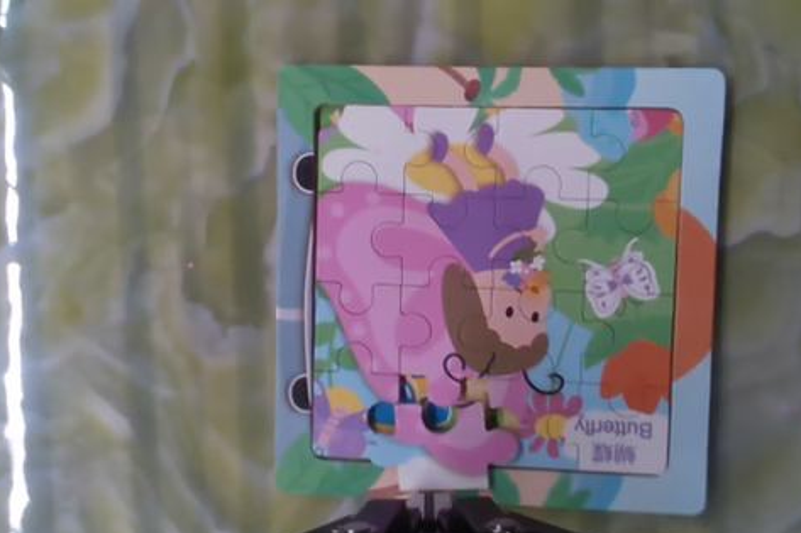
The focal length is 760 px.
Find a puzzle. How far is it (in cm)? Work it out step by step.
Position in the image: (512, 246)
Edge pixels: (502, 71), (502, 491)
Size in the image = 491 - 71 = 420 px
Actual size ~ 14.3 cm
Distance = focal length * actual size / size in the image = 760 * 14.3 / 420 = 25.9 cm
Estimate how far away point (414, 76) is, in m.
0.257
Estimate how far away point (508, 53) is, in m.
0.260
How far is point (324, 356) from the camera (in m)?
0.266
